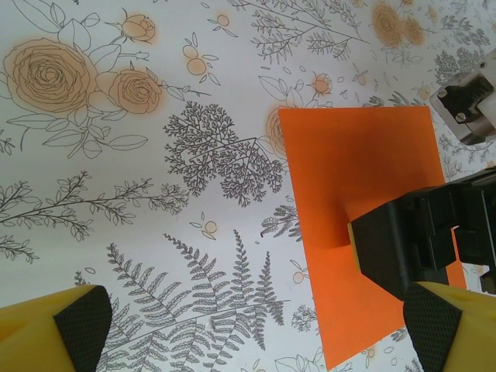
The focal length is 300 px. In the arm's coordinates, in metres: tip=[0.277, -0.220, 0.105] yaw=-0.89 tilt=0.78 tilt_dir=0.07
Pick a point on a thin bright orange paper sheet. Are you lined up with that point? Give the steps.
Thin bright orange paper sheet: at (355, 159)
Where the gripper would land, going straight down: (177, 270)
Error right in the image ≈ 0.145 m
Error up in the image ≈ 0.081 m
Image right, in the arm's axes = (cos(yaw), sin(yaw)) = (cos(-0.89), sin(-0.89)) = (0.629, -0.777)
Image up, in the arm's axes = (-sin(yaw), cos(yaw)) = (0.777, 0.629)
Move = error right × image right + error up × image up = 0.145 × (0.629, -0.777) + 0.081 × (0.777, 0.629) = (0.154, -0.062) m
Goal = tip + move = (0.277, -0.220) + (0.154, -0.062) = (0.431, -0.282) m
Length of the move = √(0.154² + (-0.062)²) = 0.166 m
Lined up (within 0.02 m)? 0.166 ≥ 0.02, so no
